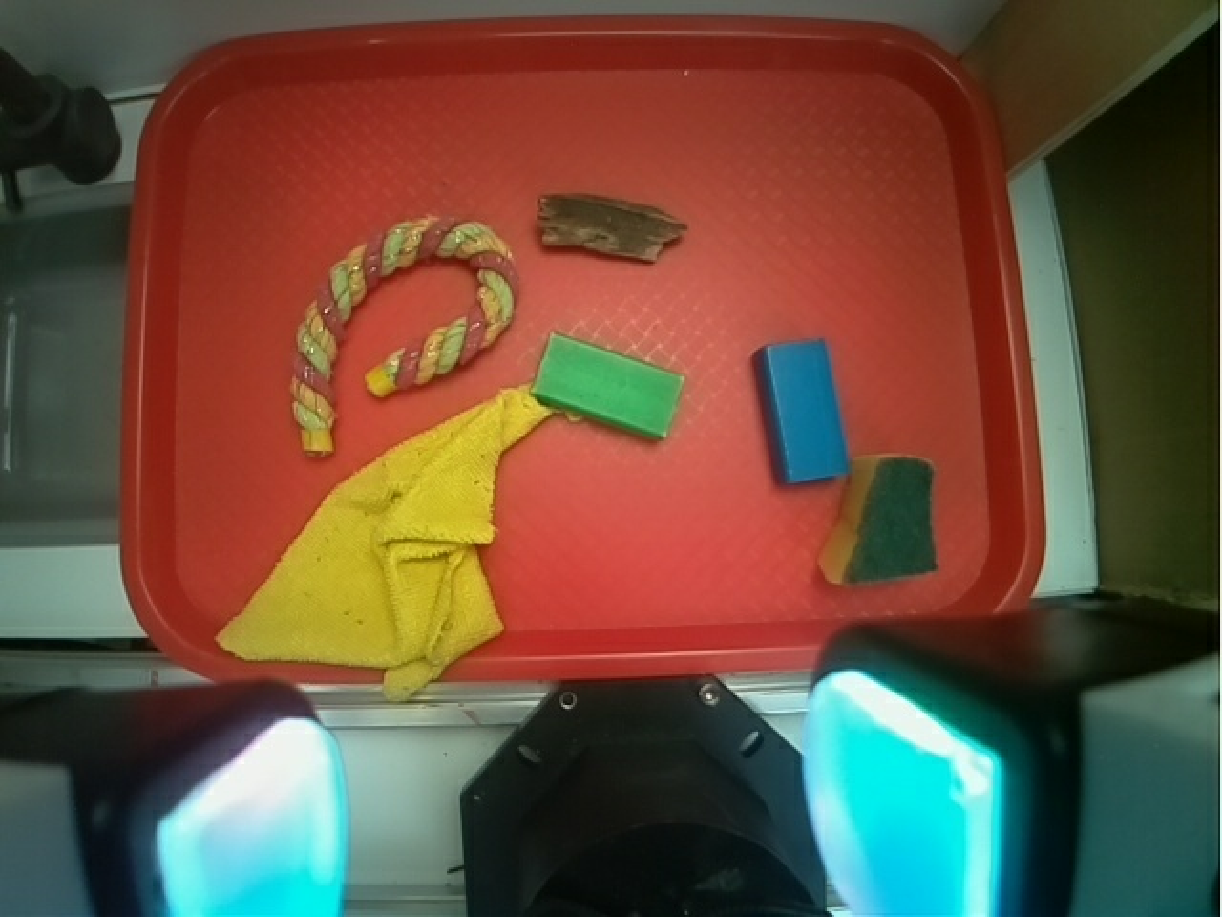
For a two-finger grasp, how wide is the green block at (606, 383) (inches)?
approximately 1.1 inches
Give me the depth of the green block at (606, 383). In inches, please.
approximately 10.1 inches
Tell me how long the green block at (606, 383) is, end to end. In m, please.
approximately 0.058 metres
